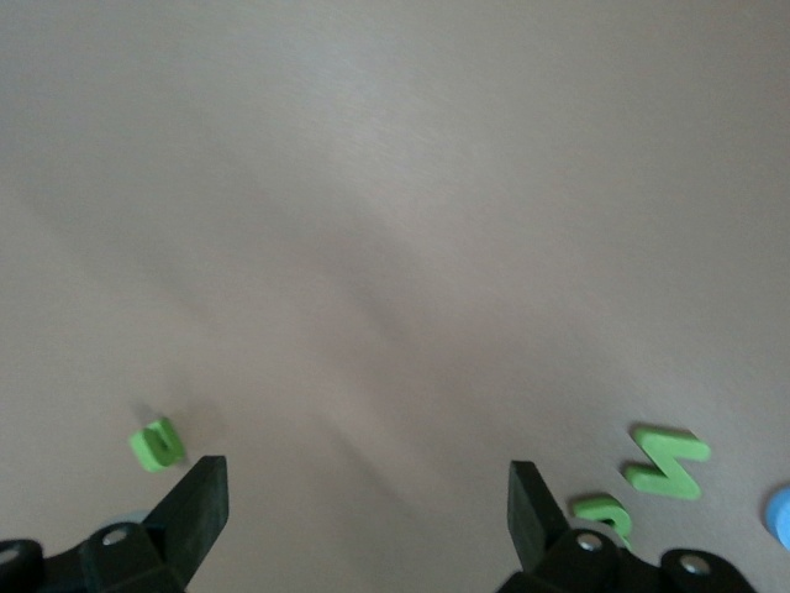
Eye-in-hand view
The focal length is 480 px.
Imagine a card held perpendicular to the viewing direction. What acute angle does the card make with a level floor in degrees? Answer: 9
